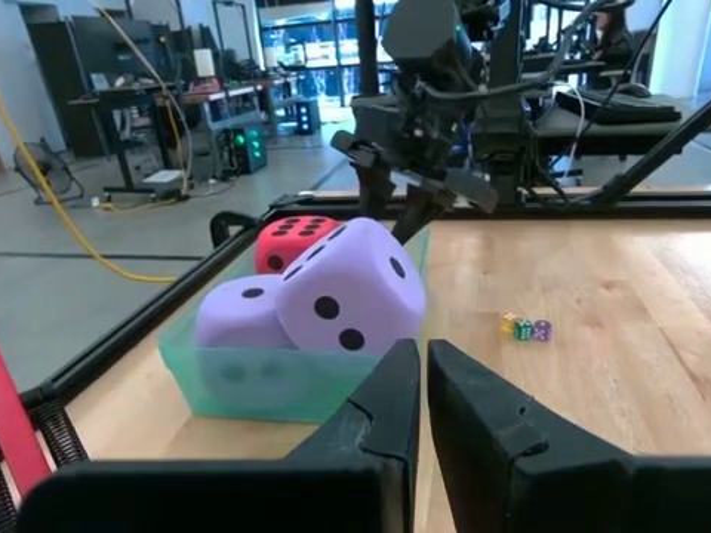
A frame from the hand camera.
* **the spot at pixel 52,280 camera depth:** 273cm
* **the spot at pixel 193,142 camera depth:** 435cm
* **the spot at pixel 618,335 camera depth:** 42cm
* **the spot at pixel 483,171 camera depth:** 73cm
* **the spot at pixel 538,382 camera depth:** 37cm
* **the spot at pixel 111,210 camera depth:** 391cm
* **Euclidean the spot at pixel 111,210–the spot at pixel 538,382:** 415cm
